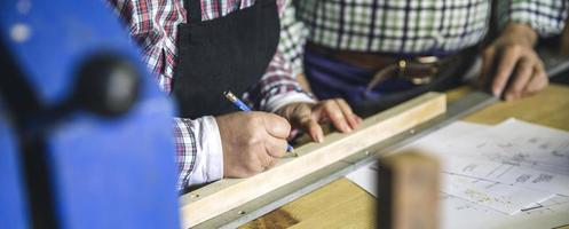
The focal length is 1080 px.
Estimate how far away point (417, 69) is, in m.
2.020
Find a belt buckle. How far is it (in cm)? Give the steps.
Position in the image: (418, 69)
Edges: (396, 71), (437, 68)
Size in the image = √((437 - 396)² + (71 - 68)²) = 41 px
Physical size ≈ 7.8 cm
Depth = focal length · physical size / size in the image = 1080 · 7.8 / 41 = 205.5 cm
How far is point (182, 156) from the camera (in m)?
1.400
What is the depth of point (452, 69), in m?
2.072
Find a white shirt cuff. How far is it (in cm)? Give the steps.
Position in the image: (207, 151)
Edges: (207, 182), (208, 116)
Size in the image = √((208 - 207)² + (182 - 116)²) = 66 px
Physical size ≈ 8.8 cm
Depth = focal length · physical size / size in the image = 1080 · 8.8 / 66 = 144.0 cm
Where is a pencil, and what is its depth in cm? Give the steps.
Position in the image: (246, 110)
Edges: (223, 92), (295, 154)
Size in the image = √((295 - 223)² + (154 - 92)²) = 95 px
Physical size ≈ 13.7 cm
Depth = focal length · physical size / size in the image = 1080 · 13.7 / 95 = 155.7 cm
